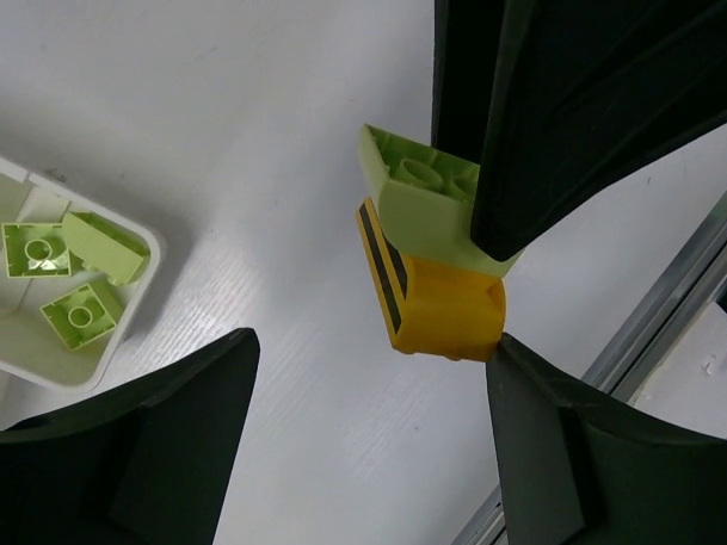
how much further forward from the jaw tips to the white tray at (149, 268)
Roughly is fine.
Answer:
about 8 cm
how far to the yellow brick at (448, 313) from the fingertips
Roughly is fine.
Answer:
about 4 cm
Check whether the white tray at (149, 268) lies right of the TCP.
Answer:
no
